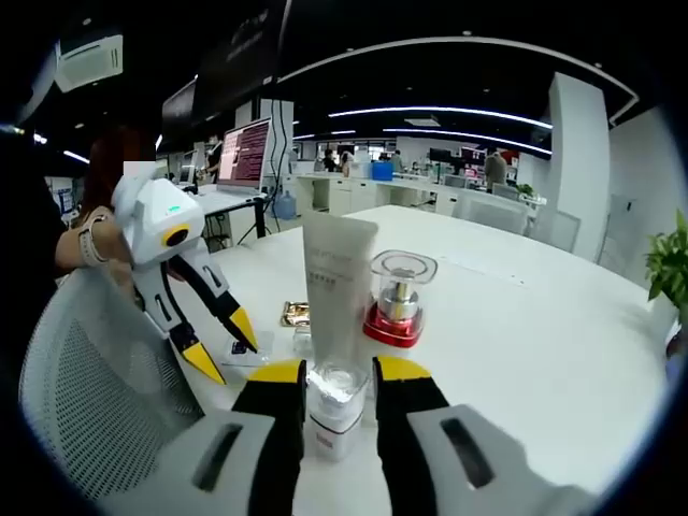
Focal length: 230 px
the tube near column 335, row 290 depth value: 15 centimetres.
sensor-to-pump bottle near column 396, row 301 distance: 13 centimetres.
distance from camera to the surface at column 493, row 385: 19 centimetres.
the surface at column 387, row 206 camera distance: 115 centimetres.
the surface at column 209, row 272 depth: 19 centimetres.
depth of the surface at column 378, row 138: 493 centimetres.
